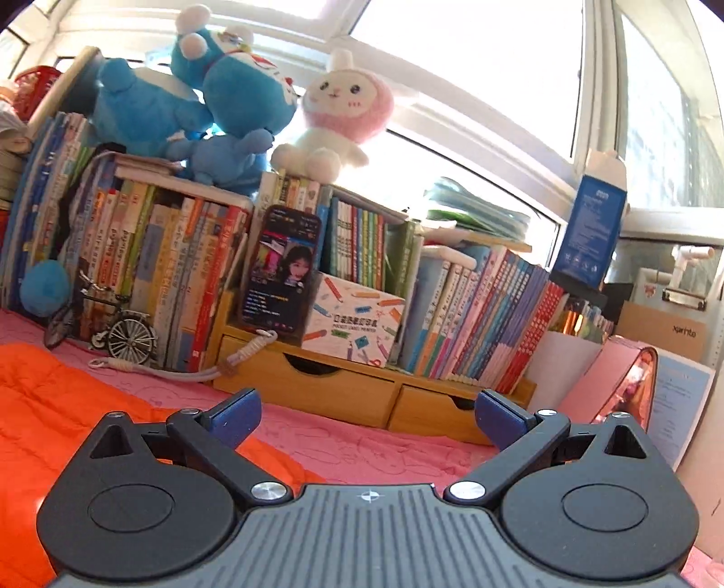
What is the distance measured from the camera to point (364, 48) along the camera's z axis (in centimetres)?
50.6

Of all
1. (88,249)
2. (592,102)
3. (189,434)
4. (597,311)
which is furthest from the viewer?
(592,102)

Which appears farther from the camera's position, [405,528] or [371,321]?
[371,321]

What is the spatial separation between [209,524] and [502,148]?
77.3cm

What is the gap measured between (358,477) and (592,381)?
34.2 centimetres

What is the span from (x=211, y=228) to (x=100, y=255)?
167 millimetres

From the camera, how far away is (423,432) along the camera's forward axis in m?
0.459

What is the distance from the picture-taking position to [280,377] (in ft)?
1.300

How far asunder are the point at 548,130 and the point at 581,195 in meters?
0.277

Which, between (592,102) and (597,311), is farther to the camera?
(592,102)

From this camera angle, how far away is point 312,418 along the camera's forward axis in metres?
0.401

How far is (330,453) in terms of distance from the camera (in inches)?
13.85

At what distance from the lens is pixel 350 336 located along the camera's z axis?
1.381ft

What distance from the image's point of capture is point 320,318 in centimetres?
40.5

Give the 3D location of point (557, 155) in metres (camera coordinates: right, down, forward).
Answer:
(0.452, -0.377, 0.664)

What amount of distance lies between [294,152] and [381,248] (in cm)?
19.0

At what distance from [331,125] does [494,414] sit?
482 mm

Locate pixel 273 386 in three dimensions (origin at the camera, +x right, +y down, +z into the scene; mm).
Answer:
(-118, 90, 394)

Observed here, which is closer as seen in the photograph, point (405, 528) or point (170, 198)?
point (405, 528)

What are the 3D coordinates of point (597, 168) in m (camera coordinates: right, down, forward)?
(0.433, -0.274, 0.497)

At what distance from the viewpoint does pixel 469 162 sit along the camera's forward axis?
635 mm

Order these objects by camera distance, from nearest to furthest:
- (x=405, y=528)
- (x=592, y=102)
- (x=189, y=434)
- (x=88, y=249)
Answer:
(x=405, y=528) → (x=189, y=434) → (x=88, y=249) → (x=592, y=102)

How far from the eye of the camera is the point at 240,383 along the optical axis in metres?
0.381
